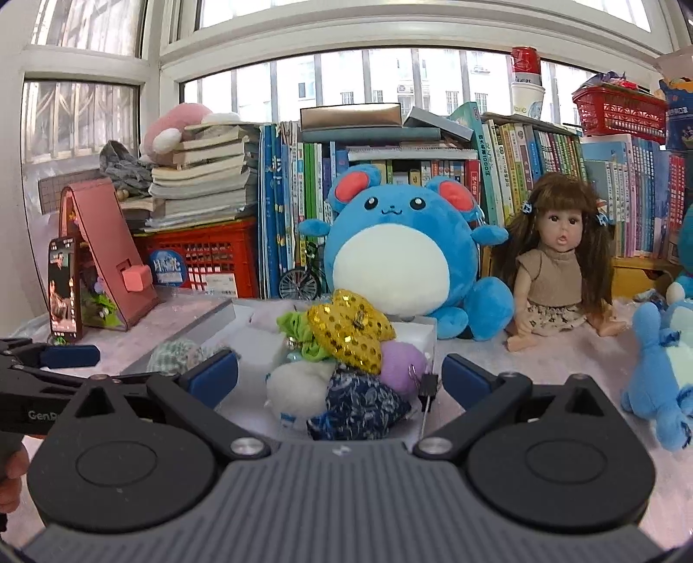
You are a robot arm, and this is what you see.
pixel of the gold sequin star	(347, 331)
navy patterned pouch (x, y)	(355, 403)
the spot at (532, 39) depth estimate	18.5 in
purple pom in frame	1
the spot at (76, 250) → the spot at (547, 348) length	27.0 in
